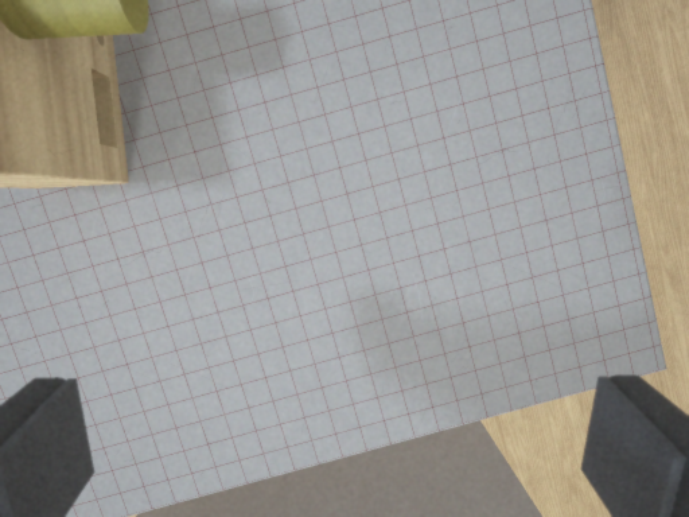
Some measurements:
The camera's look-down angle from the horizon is 83°.
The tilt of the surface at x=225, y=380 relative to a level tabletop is 0°.
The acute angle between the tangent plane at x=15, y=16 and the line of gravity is 37°.
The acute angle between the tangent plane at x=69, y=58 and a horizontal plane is 90°.
